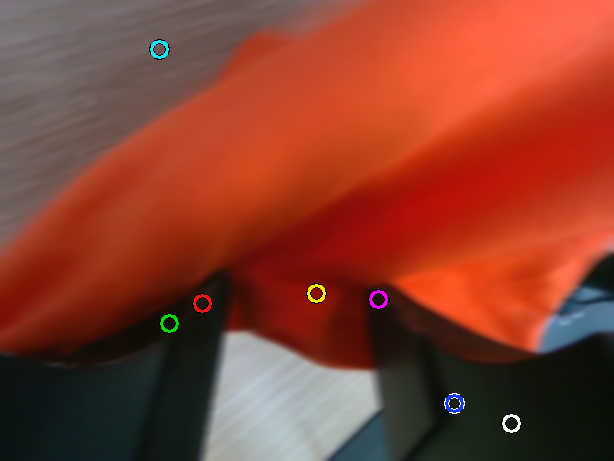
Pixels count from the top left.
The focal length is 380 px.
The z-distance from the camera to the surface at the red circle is 4.3 in.
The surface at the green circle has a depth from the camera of 3.6 in.
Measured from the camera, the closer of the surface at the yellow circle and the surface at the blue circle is the surface at the blue circle.
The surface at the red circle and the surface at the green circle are 0.7 in apart.
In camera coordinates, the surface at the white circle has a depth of 2.1 in.
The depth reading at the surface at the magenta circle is 4.8 in.
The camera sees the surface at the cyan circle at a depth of 9.2 in.
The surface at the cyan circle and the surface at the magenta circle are 8.3 in apart.
